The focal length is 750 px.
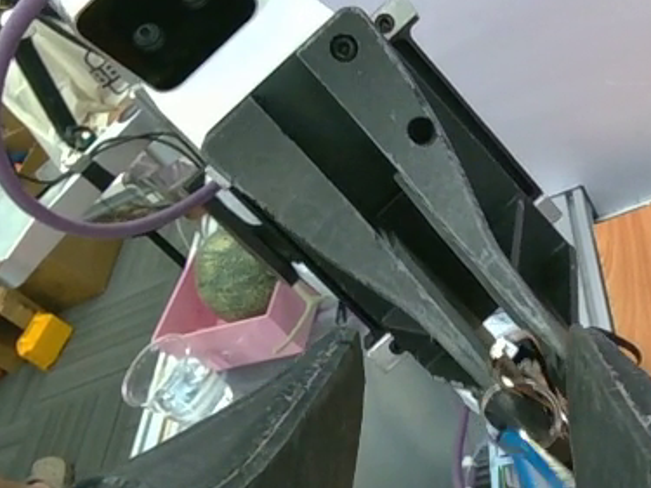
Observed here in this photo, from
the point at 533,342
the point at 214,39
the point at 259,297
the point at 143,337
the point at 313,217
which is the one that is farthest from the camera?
the point at 143,337

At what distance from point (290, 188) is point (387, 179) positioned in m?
0.03

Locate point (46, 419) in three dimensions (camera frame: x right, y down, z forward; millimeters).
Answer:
(-913, 590, 2697)

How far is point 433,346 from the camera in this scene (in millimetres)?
223

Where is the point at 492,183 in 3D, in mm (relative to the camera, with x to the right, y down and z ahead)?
(51, -18, 221)

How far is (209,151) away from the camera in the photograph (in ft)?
0.71

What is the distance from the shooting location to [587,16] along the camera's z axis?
63.9cm

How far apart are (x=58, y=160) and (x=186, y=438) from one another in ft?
2.31

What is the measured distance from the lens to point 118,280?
119.49 inches

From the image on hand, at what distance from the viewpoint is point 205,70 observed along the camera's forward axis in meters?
0.23

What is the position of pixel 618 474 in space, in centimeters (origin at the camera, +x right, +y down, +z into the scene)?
(3.7, 2.9, 8.9)

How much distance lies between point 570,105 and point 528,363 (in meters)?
0.60

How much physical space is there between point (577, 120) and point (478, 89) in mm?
107

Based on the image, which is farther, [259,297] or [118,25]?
[259,297]

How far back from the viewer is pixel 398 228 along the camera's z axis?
209mm

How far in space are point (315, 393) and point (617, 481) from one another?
4.3 cm

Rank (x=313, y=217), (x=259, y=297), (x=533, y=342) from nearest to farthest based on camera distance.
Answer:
(x=533, y=342) → (x=313, y=217) → (x=259, y=297)

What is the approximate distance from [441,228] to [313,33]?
0.07 m

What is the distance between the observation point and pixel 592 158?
74.8 cm

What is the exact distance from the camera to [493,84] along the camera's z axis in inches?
27.65

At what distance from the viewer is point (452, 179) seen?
0.621 ft

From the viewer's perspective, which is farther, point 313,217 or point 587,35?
point 587,35
